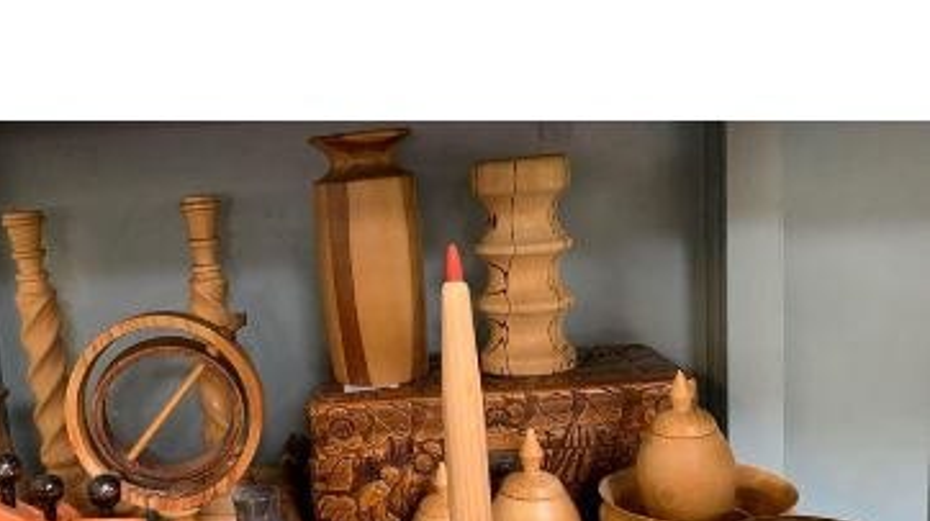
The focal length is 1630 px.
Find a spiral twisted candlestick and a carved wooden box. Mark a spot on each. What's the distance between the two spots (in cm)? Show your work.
Spiral twisted candlestick: at (42, 347), depth ≈ 137.8 cm
Carved wooden box: at (409, 447), depth ≈ 124.3 cm
Gap in the image plane ≈ 31.6 cm
Depth gap = 137.8 - 124.3 = 13.5 cm
Straight-line distance = √(gap in the image plane² + depth gap²) = √(31.6² + 13.5²) = 34.4 cm
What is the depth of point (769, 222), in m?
1.334
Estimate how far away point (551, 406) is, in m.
1.239
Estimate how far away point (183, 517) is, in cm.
125.1
